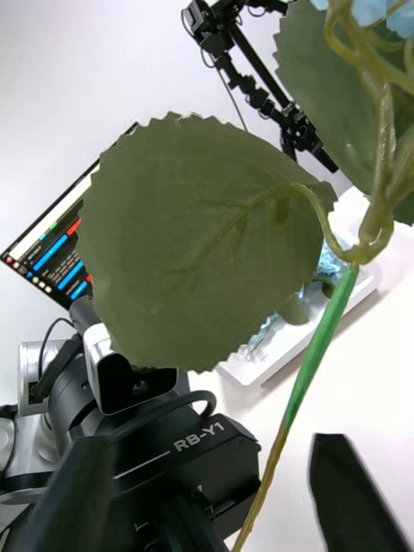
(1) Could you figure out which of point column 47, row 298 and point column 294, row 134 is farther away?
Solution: point column 47, row 298
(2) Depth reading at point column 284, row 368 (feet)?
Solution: 2.3
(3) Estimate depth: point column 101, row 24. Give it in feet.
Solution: 6.1
